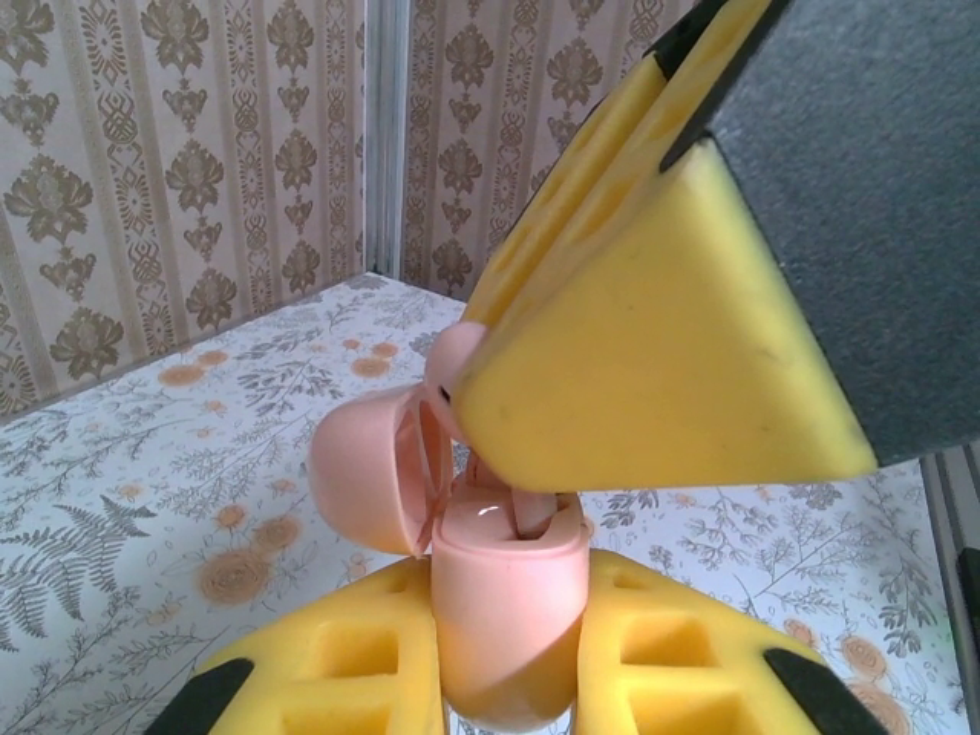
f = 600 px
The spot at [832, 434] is 296 millimeters above the table.
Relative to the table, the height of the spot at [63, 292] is 77 millimeters.
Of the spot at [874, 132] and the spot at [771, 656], the spot at [874, 132] is higher.
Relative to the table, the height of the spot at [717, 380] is 299 millimeters.
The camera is 324 millimeters above the table.
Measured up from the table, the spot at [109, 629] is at 0 millimeters.
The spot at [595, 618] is 267 millimeters above the table.
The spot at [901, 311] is 306 millimeters above the table.
